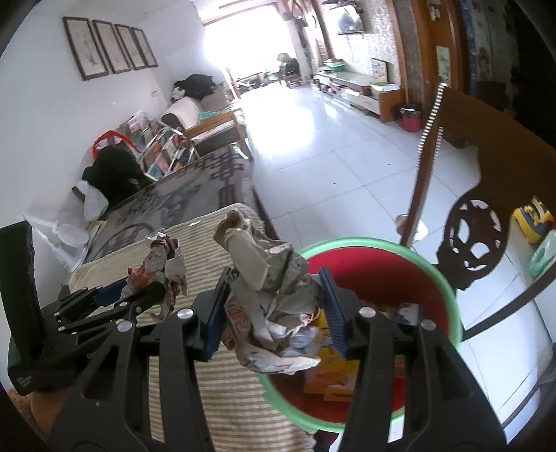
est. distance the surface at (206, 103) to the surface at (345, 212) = 270.0 cm
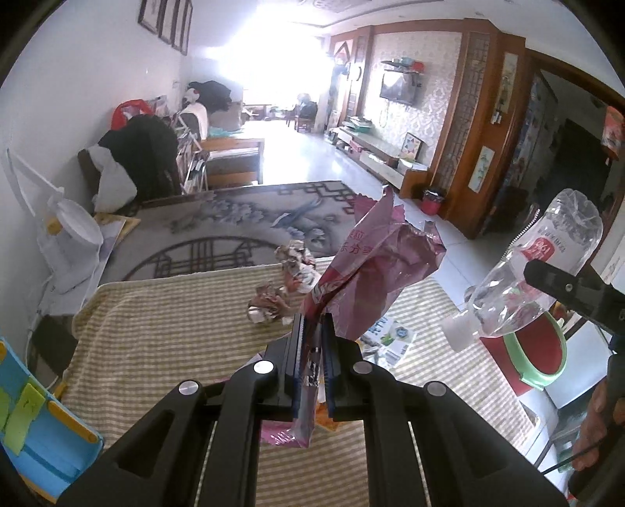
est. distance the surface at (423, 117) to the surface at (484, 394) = 300.3 cm
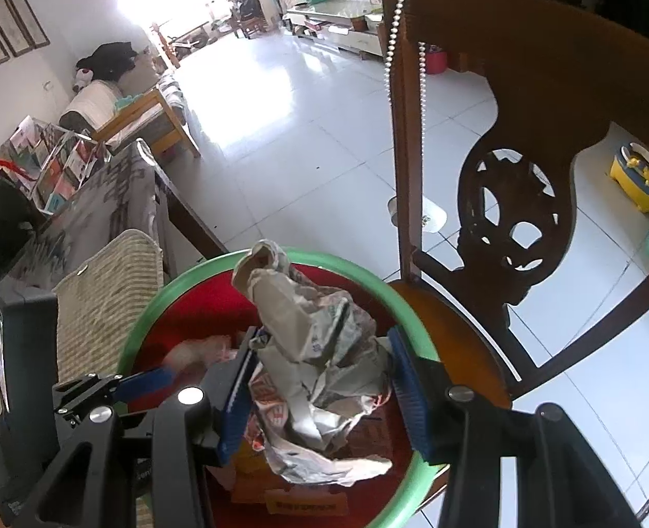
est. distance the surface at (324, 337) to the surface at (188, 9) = 574.6 cm
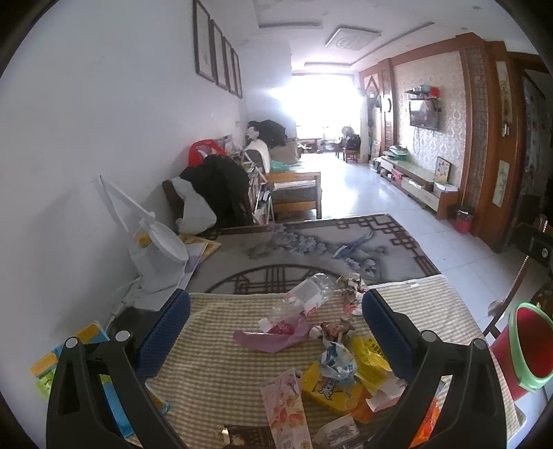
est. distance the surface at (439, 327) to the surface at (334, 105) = 544.5 cm
